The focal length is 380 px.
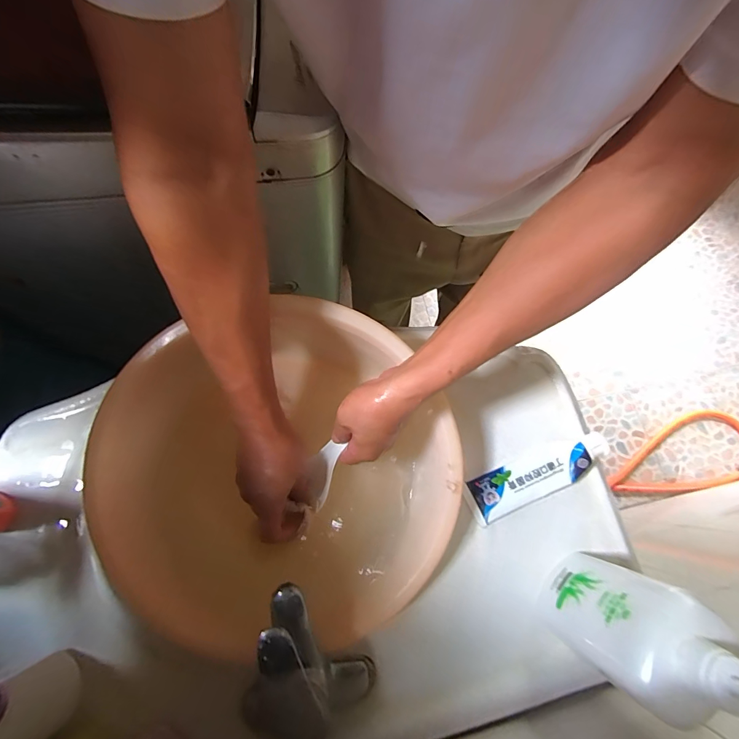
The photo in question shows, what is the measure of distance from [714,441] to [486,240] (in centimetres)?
135.4

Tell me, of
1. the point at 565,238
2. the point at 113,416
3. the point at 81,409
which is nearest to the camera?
the point at 565,238

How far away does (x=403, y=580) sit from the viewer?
40.5cm

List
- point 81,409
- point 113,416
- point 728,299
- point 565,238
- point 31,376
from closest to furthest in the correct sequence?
point 565,238
point 113,416
point 81,409
point 31,376
point 728,299

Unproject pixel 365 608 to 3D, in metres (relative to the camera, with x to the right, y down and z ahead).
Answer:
(-0.004, 0.256, 0.407)

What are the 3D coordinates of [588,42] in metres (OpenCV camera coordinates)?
(0.107, -0.160, 0.186)

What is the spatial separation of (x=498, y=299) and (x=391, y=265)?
12.37 inches

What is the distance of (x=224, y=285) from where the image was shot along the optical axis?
0.941 feet

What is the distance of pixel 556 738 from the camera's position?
0.366 m

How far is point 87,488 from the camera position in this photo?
36.1 cm

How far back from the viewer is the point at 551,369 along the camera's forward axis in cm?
50.2

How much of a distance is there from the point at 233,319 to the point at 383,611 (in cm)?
33.2

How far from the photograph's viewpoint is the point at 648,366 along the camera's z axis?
1.415m

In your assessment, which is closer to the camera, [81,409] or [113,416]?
[113,416]

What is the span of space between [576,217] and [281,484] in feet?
1.151

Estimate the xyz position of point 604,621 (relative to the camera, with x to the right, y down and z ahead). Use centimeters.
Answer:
(19.7, 21.2, 32.0)

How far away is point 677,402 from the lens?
1332mm

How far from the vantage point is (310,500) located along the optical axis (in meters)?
0.452

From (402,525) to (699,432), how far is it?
1388 mm

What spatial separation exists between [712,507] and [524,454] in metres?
1.151

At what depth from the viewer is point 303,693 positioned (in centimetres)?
31.7

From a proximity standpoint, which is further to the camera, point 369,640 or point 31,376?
point 31,376

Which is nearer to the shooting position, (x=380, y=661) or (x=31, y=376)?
(x=380, y=661)
